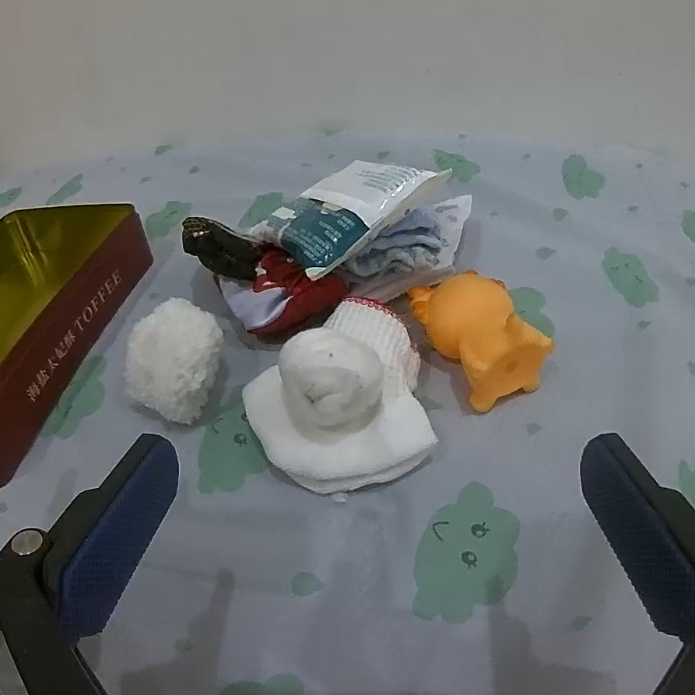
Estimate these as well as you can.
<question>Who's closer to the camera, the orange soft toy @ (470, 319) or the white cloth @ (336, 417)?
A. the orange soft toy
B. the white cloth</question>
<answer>B.</answer>
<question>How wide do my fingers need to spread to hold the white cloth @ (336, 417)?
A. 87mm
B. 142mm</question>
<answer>A.</answer>
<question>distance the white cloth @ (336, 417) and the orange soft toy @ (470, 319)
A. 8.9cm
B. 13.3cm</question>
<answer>A.</answer>
